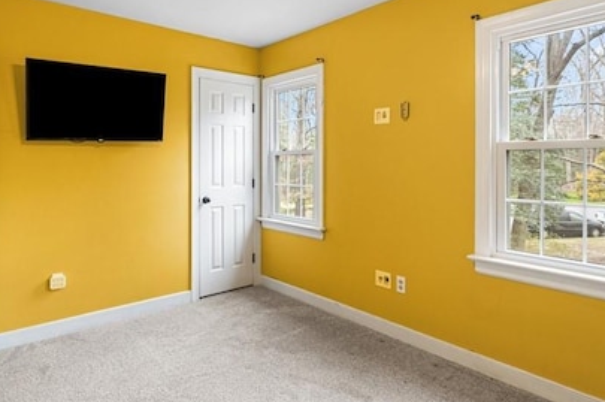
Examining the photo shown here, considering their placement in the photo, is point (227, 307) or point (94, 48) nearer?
point (94, 48)

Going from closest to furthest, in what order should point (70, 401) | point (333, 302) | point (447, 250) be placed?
point (70, 401) → point (447, 250) → point (333, 302)

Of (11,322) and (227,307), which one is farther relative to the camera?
(227,307)

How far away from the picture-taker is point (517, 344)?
8.46 feet

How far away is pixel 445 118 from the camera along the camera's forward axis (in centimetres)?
277

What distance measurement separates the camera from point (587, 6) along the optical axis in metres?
2.12

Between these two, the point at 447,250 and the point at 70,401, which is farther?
the point at 447,250

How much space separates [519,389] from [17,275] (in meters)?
3.28

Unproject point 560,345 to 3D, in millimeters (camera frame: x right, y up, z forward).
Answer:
(1355, -747, 2406)

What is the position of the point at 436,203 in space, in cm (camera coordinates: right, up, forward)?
(88, -1, 288)

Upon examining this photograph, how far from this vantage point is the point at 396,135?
3065 millimetres

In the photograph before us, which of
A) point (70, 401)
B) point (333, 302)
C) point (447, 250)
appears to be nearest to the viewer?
point (70, 401)

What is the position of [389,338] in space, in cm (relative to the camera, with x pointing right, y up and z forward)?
(61, -97, 321)

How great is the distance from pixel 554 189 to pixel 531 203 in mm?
153

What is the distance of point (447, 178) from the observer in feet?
9.18

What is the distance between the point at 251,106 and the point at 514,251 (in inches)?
105

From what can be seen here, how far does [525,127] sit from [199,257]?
2820mm

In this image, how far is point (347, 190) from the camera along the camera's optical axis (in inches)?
137

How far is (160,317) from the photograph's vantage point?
352 centimetres

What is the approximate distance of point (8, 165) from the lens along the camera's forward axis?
111 inches

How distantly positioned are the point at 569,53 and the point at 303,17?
6.27 feet

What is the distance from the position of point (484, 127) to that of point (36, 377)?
3.07 m

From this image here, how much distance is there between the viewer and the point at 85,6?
300 cm
